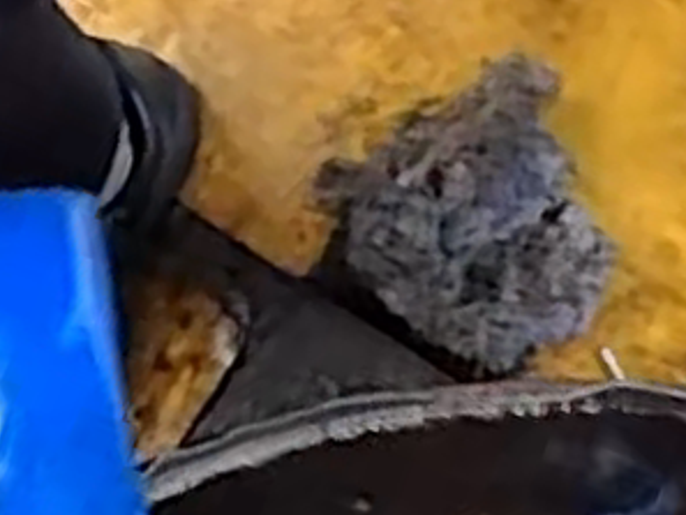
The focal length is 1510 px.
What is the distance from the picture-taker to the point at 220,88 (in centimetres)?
88.4

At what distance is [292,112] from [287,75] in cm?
2.3

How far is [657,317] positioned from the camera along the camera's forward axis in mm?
821

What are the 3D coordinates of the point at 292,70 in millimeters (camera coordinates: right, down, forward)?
(-29, -108, 874)

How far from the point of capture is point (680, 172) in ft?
2.75

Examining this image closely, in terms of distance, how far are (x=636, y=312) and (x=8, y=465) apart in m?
0.59

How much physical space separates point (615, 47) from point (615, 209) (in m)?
0.09

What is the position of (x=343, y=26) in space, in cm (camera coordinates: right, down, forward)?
(0.0, -13.4, 87.5)

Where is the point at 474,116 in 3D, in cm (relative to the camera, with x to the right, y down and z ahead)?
(6.9, -7.4, 79.5)

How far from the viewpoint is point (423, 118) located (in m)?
0.86

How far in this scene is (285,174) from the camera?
86.8cm

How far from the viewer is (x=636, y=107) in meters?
0.84

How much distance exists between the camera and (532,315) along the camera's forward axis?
31.71 inches

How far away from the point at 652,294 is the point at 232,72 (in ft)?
0.90

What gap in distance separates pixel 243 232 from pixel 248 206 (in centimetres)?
1.5

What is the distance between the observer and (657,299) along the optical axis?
82.4 centimetres

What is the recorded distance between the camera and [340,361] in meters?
0.83
